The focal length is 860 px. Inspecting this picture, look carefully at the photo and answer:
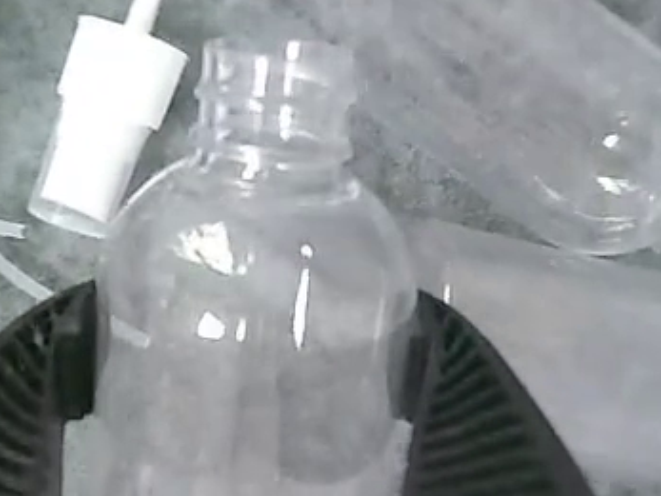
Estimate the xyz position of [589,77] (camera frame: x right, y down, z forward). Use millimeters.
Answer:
(55, -37, 189)

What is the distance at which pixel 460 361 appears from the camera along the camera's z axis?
0.119 meters

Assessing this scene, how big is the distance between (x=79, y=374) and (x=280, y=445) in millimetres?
30

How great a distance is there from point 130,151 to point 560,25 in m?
0.095

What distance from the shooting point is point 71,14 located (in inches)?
6.90

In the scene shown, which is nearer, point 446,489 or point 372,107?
point 446,489

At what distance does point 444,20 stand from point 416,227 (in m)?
0.045

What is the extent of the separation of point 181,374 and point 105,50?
0.074 meters

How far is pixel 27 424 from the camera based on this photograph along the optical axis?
3.90 inches

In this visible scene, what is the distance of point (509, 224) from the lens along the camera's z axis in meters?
0.192

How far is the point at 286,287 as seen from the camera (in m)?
0.120

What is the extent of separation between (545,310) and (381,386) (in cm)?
8.1

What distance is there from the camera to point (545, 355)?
19.6cm

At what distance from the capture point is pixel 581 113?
7.47 inches

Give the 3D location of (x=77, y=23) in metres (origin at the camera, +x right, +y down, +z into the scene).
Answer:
(-0.054, -0.048, 0.176)

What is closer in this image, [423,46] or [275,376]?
[275,376]

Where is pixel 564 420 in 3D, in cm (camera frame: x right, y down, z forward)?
(5.1, 3.7, 19.9)

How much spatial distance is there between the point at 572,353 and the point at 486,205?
0.037 metres

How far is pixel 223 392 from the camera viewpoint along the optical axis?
0.397ft

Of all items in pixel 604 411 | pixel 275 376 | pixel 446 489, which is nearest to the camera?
pixel 446 489

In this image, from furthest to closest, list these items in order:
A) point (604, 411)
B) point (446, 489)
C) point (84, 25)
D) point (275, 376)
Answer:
point (604, 411) > point (84, 25) > point (275, 376) > point (446, 489)

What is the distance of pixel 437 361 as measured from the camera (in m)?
0.119
